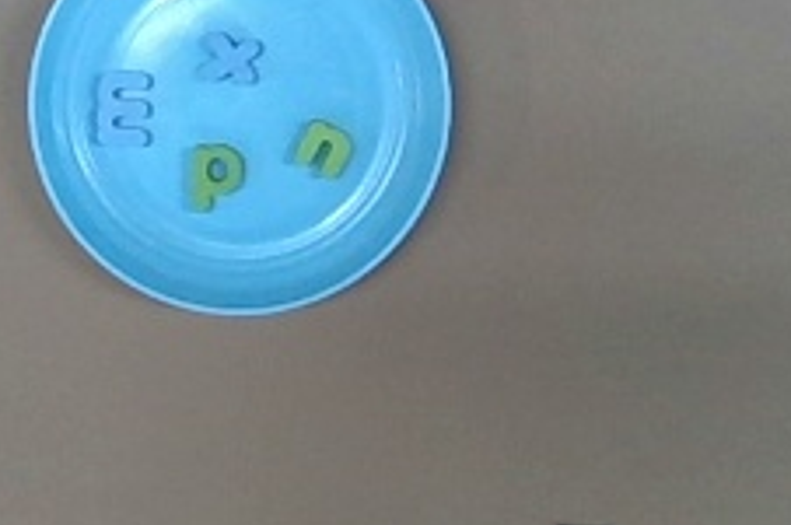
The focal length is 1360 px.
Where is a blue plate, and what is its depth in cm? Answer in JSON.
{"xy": [236, 75], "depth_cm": 66.2}
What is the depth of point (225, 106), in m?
0.66
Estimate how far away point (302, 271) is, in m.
0.66
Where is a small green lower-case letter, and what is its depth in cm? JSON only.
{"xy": [211, 173], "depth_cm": 66.4}
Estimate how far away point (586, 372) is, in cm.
67.8
